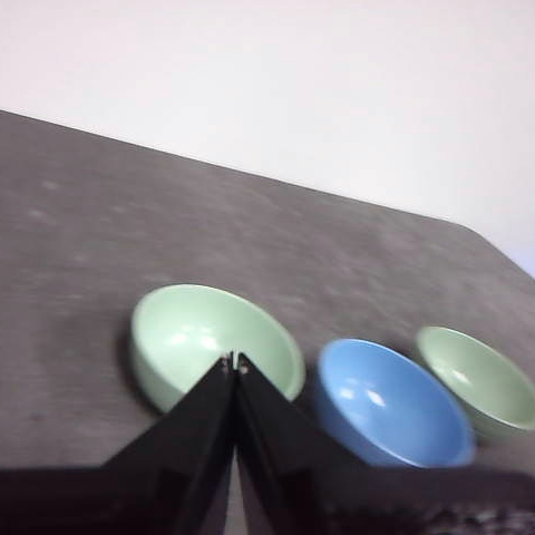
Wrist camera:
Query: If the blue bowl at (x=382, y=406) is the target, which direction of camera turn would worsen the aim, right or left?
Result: left
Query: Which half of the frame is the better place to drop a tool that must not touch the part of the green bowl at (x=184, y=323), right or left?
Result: right
